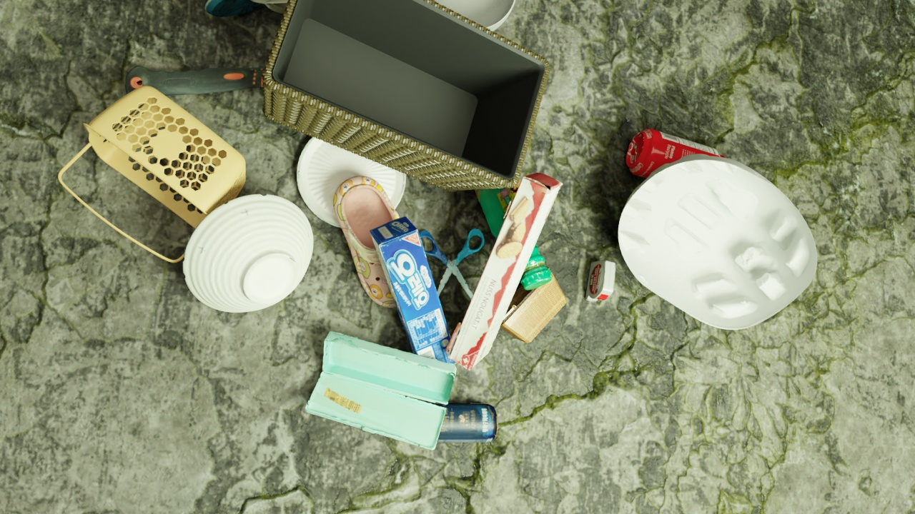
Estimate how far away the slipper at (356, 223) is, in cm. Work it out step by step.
Opposite edges: (347, 179), (393, 307)
True span across the line of sight: about 19.1 cm
Apparent span = sqrt((393 - 347)^2 + (307 - 179)^2) = 136 px
Focal length: about 660 px
Depth = focal length * true span / apparent span = 660 * 19.1 / 136 = 92.7 cm
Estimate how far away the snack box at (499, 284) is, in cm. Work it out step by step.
Opposite edges: (545, 175), (461, 366)
True span across the line of sight: about 27.9 cm
Apparent span = sqrt((545 - 461)^2 + (366 - 175)^2) = 209 px
Depth = focal length * true span / apparent span = 660 * 27.9 / 209 = 88.1 cm
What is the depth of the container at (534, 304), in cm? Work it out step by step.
Opposite edges: (555, 277), (506, 331)
True span across the line of sight: about 11.0 cm
Apparent span = sqrt((555 - 506)^2 + (331 - 277)^2) = 73 px
Depth = focal length * true span / apparent span = 660 * 11.0 / 73 = 99.5 cm
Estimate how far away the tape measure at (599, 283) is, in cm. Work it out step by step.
Opposite edges: (604, 260), (598, 301)
True span across the line of sight: about 6.3 cm
Apparent span = sqrt((604 - 598)^2 + (301 - 260)^2) = 41 px
Depth = focal length * true span / apparent span = 660 * 6.3 / 41 = 101.4 cm
